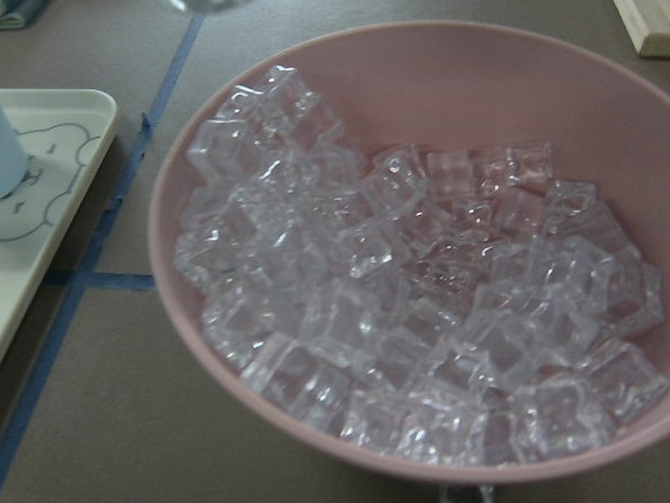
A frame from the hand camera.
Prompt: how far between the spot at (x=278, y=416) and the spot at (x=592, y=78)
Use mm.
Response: 200

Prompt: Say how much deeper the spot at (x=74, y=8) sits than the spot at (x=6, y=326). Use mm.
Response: 206

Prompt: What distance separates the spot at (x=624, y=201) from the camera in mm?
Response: 226

